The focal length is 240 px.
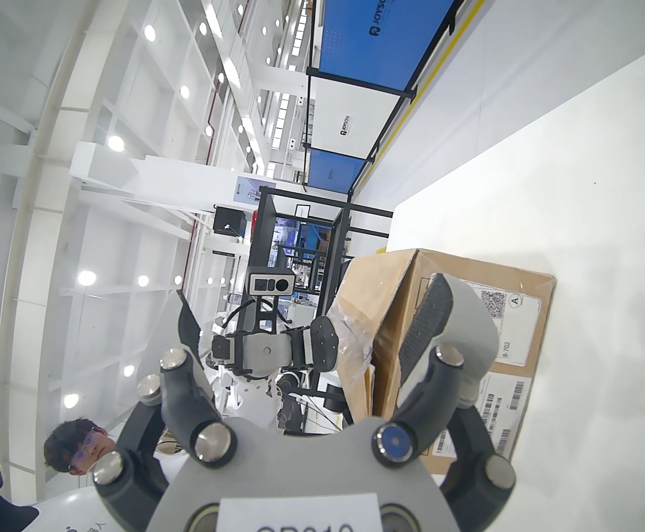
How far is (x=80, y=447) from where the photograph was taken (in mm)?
1133

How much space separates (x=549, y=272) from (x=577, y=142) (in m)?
0.14

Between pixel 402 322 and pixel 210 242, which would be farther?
pixel 210 242

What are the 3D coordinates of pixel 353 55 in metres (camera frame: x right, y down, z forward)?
(0.308, -1.775, 1.965)

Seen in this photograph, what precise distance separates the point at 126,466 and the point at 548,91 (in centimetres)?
150.5

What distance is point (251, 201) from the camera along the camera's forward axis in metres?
3.77

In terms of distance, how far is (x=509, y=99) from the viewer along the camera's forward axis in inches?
44.23

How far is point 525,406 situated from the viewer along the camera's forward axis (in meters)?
0.25

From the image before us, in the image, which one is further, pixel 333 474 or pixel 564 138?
pixel 564 138

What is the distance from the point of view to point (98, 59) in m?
2.74

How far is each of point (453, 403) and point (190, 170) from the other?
4.33 m

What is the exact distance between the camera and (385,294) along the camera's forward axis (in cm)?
26.7

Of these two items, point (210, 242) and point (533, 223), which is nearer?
point (533, 223)

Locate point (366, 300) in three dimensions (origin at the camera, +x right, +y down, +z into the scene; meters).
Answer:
(0.064, 0.047, 0.324)

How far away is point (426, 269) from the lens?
0.24 metres

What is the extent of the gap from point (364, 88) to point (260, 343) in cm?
268.7

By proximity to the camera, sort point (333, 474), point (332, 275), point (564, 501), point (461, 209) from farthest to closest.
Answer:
point (332, 275) → point (461, 209) → point (564, 501) → point (333, 474)

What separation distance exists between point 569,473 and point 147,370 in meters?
0.33

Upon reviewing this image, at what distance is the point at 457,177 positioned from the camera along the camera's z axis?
45.9 cm

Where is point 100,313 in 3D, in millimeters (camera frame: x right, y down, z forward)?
(-3491, 765, 3812)

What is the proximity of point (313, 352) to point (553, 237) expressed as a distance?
0.29m

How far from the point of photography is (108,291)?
12.704 ft

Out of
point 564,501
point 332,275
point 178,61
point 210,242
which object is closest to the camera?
point 564,501
